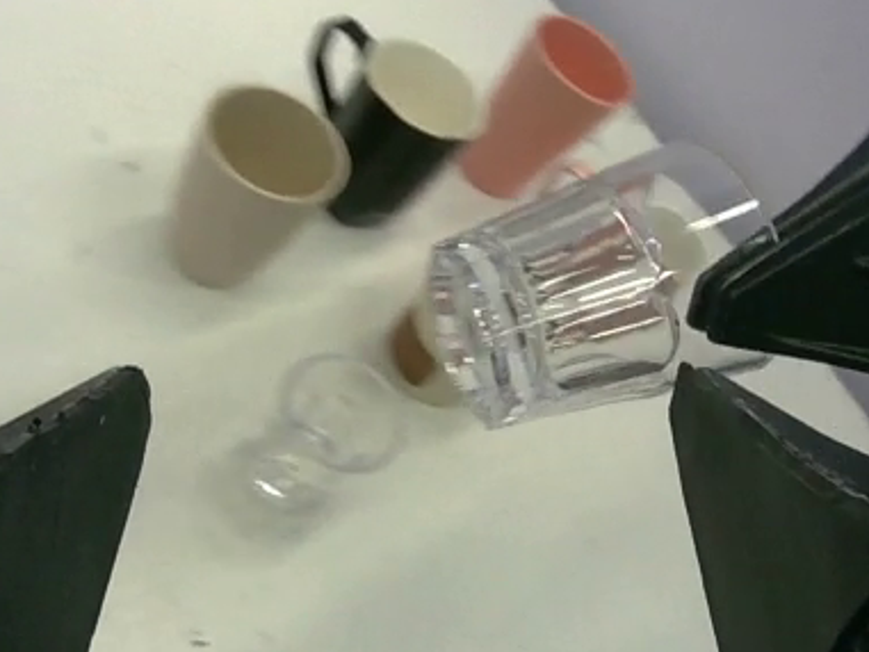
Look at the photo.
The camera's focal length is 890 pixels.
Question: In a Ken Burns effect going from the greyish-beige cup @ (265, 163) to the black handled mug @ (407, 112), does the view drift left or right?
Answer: Right.

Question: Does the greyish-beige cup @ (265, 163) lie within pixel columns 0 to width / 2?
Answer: Yes.

